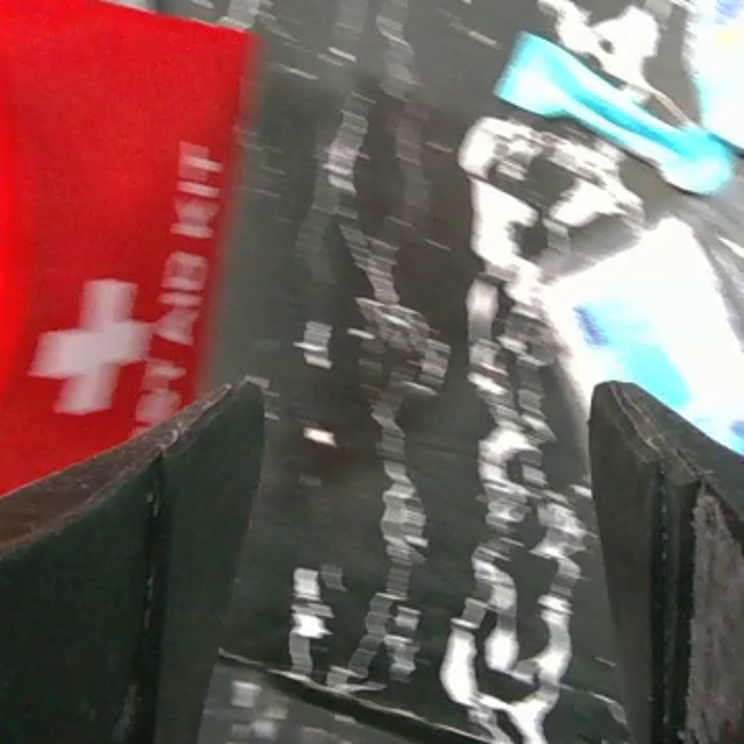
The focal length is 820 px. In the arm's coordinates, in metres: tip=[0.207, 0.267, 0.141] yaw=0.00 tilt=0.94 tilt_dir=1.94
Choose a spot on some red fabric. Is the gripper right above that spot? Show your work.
Red fabric: at (106, 106)
Spot straight below the gripper: (602, 349)
Error right in the image ≈ -0.093 m
Error up in the image ≈ 0.063 m
Image right, in the arm's axes = (cos(yaw), sin(yaw)) = (cos(0.00), sin(0.00)) = (1.000, 0.000)
Image up, in the arm's axes = (-sin(yaw), cos(yaw)) = (0.000, 1.000)
Move = error right × image right + error up × image up = -0.093 × (1.000, 0.000) + 0.063 × (0.000, 1.000) = (-0.093, 0.063) m
Target = tip + move = (0.207, 0.267) + (-0.093, 0.063) = (0.114, 0.330) m
Distance to move = √((-0.093)² + 0.063²) = 0.112 m
Lined up (within 0.02 m)? 0.112 ≥ 0.02, so no
